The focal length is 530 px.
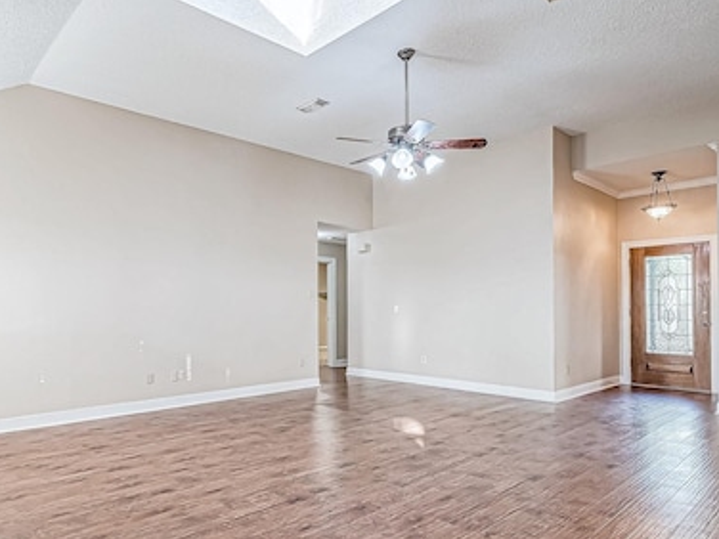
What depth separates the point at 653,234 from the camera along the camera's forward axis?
882cm

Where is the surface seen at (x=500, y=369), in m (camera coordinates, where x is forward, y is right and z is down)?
(7.48, 1.79, 1.36)

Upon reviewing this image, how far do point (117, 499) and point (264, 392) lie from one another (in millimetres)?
3922

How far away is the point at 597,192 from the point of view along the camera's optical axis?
8.43 m

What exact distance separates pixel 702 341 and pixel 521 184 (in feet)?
11.7

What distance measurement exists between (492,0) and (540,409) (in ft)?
14.3

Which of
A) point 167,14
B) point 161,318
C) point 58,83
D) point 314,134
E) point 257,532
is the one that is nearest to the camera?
point 257,532

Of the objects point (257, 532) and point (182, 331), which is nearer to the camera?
point (257, 532)

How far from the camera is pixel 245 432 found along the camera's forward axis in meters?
4.84

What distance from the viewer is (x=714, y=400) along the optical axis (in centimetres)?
757

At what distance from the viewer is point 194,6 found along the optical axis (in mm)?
3864

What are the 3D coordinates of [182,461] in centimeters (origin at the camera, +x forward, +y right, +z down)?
(388, -139, 150)

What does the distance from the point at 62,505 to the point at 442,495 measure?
7.77 ft

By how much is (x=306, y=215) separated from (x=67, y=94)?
3.67m

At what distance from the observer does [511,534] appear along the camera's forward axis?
114 inches

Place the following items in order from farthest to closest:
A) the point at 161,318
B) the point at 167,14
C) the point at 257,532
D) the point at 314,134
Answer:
the point at 314,134
the point at 161,318
the point at 167,14
the point at 257,532

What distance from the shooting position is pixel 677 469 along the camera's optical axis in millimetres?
4301

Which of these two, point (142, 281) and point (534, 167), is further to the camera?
point (534, 167)

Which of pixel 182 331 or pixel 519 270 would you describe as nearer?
pixel 182 331

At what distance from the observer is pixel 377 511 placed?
3098 millimetres

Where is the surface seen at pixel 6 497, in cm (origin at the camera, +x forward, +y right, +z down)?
(297, -225, 146)

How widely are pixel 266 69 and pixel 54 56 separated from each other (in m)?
1.88

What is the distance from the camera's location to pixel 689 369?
8467mm
